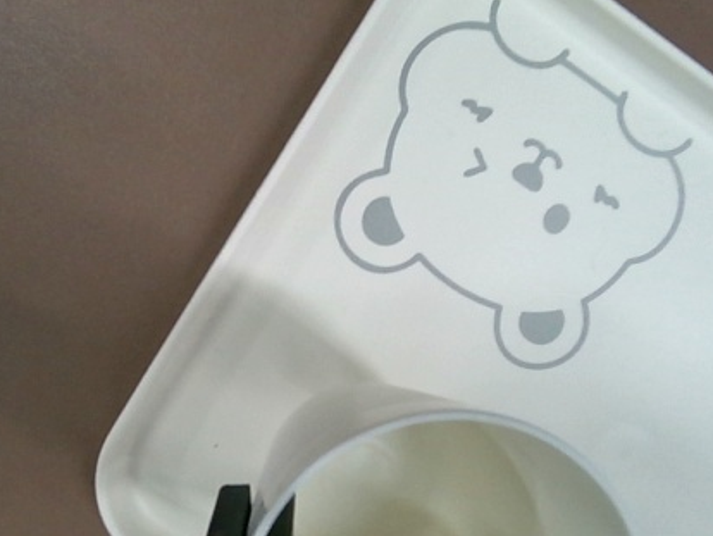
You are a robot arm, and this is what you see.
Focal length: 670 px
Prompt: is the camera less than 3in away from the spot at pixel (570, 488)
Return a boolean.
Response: false

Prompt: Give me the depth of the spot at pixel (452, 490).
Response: approx. 8.2in

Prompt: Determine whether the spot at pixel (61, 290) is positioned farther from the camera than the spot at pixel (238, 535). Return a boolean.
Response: true

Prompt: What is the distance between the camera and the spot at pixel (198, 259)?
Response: approx. 8.2in

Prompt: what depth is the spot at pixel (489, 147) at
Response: approx. 8.4in

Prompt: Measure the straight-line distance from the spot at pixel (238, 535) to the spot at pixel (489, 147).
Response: approx. 5.4in

